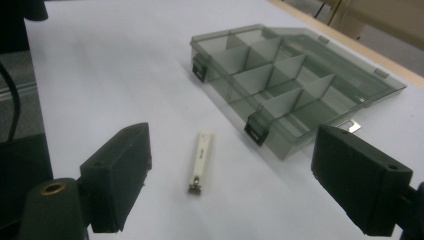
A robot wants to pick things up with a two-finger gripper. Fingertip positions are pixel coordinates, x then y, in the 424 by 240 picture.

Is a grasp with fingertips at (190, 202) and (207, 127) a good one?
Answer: Yes

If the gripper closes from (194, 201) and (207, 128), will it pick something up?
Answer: Yes

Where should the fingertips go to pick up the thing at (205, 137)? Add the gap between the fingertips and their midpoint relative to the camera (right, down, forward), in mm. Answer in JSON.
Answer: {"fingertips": [[184, 156], [219, 163]], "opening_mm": 34, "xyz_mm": [-10, 39, 211]}

